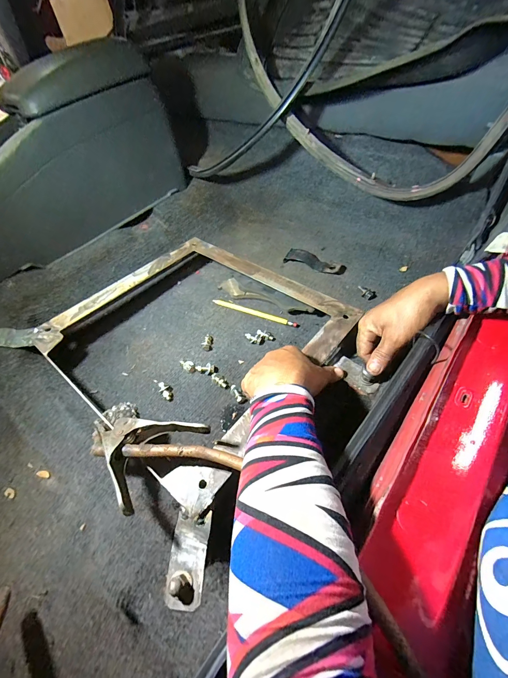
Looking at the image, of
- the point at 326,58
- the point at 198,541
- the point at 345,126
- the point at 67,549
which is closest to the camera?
the point at 198,541

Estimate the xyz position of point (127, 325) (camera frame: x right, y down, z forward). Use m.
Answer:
(-0.247, -0.027, 0.575)

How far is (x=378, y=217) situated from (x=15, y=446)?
0.776m

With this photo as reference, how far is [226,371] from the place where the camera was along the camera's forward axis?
486 mm

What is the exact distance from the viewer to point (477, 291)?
13.05 inches

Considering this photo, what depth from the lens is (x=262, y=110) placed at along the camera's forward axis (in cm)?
60.5

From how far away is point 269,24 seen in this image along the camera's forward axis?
561 millimetres

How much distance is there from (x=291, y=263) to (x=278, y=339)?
20.5 centimetres

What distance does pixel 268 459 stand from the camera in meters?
0.237

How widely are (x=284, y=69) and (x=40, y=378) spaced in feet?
2.311

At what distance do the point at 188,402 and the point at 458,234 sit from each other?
57.7 centimetres

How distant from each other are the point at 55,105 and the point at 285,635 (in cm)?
70.1

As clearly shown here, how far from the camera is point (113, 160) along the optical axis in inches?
22.97

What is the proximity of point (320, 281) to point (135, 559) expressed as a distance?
52.7 cm

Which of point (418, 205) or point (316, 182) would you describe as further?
point (316, 182)

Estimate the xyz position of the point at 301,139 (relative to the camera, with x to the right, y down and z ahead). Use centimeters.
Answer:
(8.7, -36.5, 54.2)

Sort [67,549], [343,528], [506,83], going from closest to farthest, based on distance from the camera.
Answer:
[343,528]
[67,549]
[506,83]

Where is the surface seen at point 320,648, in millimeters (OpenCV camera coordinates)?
(34, 160, 152)

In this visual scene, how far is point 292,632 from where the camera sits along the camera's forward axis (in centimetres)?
15.6

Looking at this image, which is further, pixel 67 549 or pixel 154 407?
pixel 154 407

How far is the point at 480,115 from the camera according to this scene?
482 millimetres

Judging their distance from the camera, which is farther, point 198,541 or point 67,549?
point 67,549

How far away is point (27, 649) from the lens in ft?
1.018
